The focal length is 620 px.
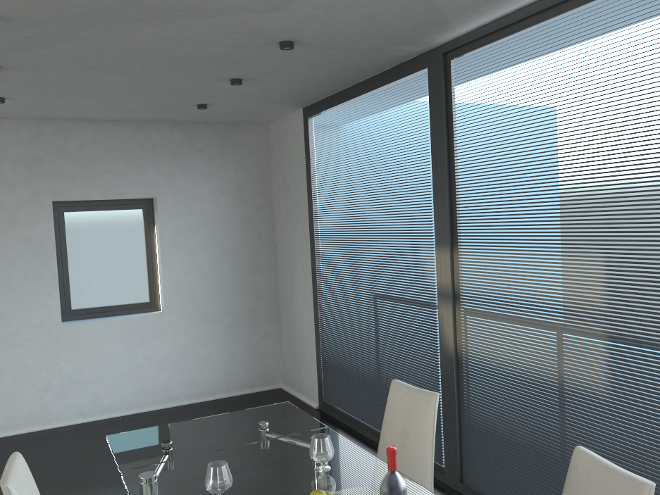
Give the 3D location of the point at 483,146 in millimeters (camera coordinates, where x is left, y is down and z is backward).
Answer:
(-847, -559, -3452)

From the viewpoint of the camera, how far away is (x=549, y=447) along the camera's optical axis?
10.2ft

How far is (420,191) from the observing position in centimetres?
400

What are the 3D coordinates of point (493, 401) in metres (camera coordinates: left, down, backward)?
(-0.91, 0.86, -3.47)

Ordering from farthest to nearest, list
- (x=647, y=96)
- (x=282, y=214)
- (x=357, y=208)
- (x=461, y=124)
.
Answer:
(x=282, y=214) > (x=357, y=208) > (x=461, y=124) > (x=647, y=96)

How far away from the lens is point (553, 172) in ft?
9.88

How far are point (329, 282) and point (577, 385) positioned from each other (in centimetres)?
264

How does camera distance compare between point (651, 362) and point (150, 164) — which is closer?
point (651, 362)

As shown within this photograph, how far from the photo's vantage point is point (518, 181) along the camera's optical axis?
319 cm

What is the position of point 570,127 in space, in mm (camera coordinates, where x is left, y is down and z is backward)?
(-1100, -546, -2856)

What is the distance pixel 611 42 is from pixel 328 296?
125 inches

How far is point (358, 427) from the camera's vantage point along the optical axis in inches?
196

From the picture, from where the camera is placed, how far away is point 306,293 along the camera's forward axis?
5.74m

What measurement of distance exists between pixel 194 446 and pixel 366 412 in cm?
230

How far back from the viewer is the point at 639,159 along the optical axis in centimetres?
256

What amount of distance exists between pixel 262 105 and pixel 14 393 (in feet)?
10.7

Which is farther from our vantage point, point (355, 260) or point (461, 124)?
point (355, 260)

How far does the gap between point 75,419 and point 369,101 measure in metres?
3.81

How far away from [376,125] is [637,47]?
2096 mm

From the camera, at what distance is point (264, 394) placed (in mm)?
6206

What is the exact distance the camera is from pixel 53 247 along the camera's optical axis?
550cm

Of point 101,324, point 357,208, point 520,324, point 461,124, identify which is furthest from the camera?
point 101,324

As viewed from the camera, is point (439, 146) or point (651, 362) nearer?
point (651, 362)
